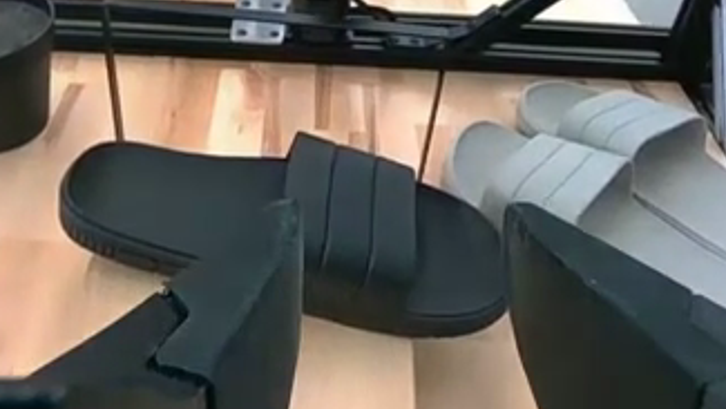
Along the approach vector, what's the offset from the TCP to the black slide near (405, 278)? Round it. About 23 centimetres
